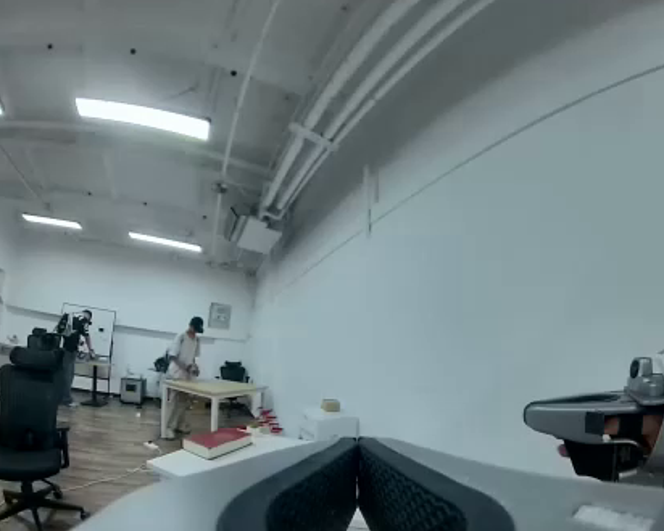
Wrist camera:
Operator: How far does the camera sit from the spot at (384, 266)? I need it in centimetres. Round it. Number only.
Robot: 152
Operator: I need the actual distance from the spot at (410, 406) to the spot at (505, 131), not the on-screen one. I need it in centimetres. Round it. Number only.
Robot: 143
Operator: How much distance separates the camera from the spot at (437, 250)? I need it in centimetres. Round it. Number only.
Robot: 116
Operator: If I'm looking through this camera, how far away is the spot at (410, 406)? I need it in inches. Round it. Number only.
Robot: 40
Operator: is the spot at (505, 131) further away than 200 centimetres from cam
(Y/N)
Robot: N
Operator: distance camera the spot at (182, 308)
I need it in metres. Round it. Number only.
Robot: 4.77
